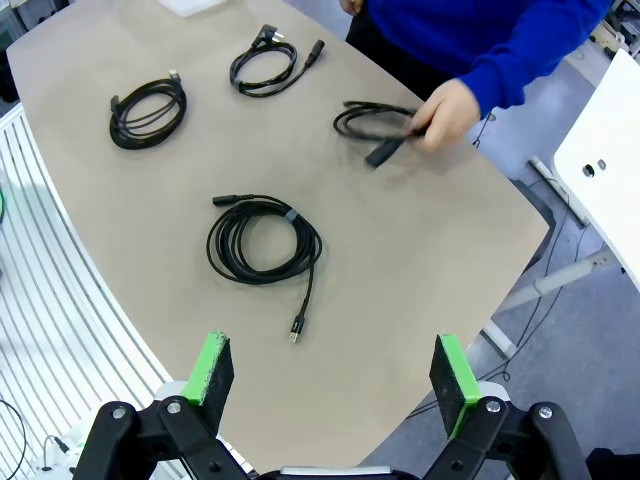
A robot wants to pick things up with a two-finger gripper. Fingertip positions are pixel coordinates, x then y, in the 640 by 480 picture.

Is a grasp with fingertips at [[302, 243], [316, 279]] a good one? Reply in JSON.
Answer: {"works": false, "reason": "finger_hits_object"}

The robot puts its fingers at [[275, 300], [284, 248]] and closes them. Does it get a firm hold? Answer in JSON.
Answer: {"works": true}

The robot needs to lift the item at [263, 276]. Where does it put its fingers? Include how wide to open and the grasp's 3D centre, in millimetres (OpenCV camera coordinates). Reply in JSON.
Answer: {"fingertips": [[197, 245], [250, 241]], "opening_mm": 72, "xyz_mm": [-128, -4, 470]}

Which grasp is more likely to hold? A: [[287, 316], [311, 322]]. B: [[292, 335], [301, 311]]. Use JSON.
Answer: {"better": "A", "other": "too_narrow"}

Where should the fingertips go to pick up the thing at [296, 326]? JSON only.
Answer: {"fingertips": [[287, 312], [314, 321]]}

